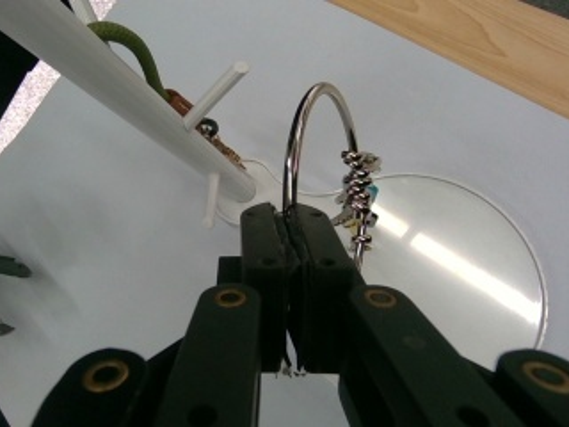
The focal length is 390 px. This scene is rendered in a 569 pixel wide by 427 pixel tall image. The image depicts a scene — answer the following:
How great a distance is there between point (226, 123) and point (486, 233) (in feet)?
0.748

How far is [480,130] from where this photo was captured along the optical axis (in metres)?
0.302

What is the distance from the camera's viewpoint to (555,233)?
0.276 m

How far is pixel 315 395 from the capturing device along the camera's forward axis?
11.45 inches

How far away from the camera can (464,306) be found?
0.270 m

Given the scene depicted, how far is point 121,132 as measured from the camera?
383 millimetres

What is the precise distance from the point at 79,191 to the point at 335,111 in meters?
0.268

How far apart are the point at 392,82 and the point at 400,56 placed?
0.024 m

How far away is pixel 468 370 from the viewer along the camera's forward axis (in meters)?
0.055

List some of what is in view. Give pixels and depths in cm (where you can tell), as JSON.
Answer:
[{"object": "metal key ring", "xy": [315, 134]}, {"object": "white stand", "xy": [109, 68], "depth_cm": 14.3}]

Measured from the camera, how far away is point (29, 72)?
114.3cm

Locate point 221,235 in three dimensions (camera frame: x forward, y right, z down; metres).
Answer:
(0.335, -0.055, 0.019)

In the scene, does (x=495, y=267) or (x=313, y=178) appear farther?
(x=313, y=178)

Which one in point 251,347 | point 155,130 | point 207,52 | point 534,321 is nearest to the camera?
point 251,347

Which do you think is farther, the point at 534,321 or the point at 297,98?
the point at 297,98

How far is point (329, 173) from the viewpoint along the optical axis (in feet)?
1.056

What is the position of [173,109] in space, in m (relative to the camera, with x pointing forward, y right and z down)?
(0.191, -0.056, -0.053)

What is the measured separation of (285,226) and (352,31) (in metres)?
0.287
